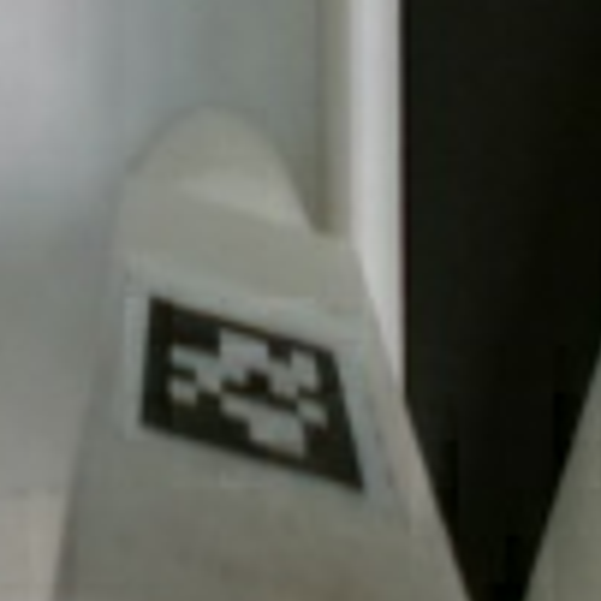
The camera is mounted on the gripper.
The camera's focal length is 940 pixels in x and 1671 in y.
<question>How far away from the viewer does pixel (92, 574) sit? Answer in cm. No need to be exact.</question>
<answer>Roughly 6 cm</answer>
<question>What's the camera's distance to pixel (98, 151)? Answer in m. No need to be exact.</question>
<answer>Roughly 0.15 m</answer>
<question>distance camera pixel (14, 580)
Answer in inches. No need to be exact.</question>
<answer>Roughly 6 in</answer>
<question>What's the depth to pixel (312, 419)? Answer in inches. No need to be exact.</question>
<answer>Roughly 4 in</answer>
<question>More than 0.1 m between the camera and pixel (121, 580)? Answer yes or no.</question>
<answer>No</answer>
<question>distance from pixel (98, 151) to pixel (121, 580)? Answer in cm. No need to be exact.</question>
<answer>Roughly 9 cm</answer>
